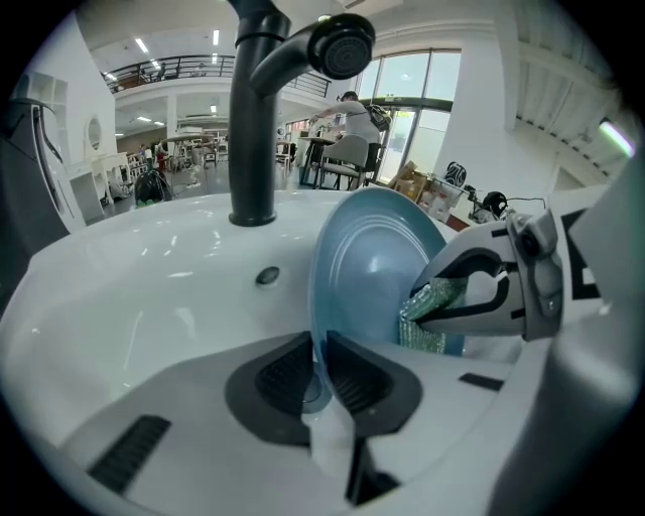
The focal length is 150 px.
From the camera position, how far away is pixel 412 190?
2.548m

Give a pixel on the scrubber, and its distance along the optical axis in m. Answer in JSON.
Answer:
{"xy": [420, 304], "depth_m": 0.116}

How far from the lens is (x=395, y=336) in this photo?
13.7cm

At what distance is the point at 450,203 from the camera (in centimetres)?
225.9

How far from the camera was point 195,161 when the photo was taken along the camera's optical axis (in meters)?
2.995

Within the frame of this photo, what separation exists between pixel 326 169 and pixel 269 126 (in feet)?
5.327

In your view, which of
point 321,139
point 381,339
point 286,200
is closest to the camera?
point 381,339

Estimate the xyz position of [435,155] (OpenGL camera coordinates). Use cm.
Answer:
(265.4, 232.9, -258.3)

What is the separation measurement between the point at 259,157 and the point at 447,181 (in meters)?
3.321

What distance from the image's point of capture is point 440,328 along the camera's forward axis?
10.6 cm

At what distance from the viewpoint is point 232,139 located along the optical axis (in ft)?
0.289

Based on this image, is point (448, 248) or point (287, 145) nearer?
point (448, 248)

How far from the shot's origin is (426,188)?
8.559 ft

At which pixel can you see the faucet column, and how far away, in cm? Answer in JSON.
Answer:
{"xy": [252, 132], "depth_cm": 8.7}

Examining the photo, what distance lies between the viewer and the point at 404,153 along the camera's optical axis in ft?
10.518

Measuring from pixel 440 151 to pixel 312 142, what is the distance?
2.756 meters

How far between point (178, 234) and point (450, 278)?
0.803 feet

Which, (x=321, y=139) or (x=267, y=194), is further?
(x=321, y=139)

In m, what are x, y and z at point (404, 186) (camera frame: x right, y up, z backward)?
(1.706, 1.418, -2.667)
